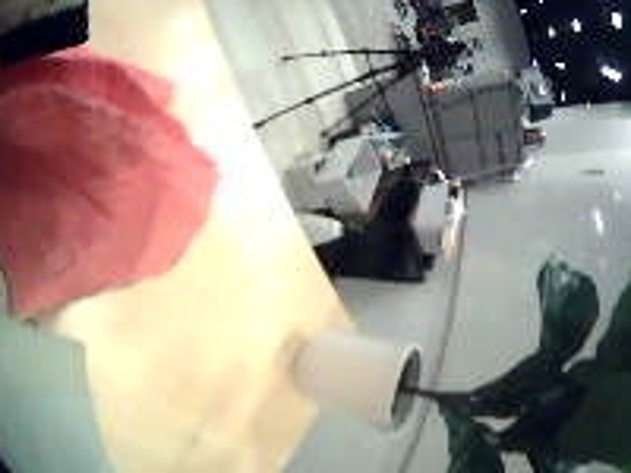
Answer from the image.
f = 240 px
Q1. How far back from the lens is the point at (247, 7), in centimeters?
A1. 109.4cm

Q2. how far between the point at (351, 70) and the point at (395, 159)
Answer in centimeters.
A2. 121.4cm

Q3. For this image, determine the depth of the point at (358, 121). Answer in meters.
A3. 1.815m

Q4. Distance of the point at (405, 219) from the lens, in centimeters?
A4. 114.5cm

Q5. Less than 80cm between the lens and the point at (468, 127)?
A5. no

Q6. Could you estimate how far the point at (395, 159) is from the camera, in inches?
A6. 64.2in

